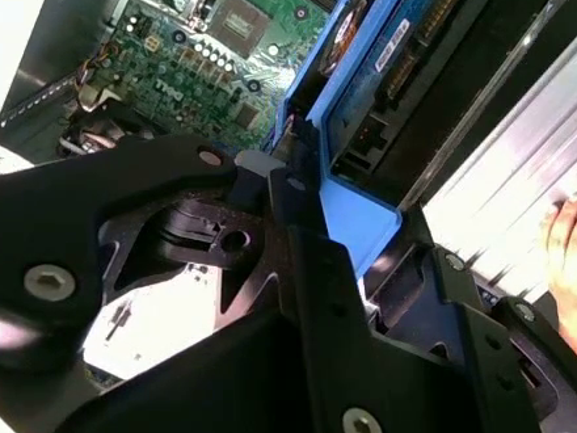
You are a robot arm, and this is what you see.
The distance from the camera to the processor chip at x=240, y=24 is 432 mm.
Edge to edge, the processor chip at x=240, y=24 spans 42 mm.
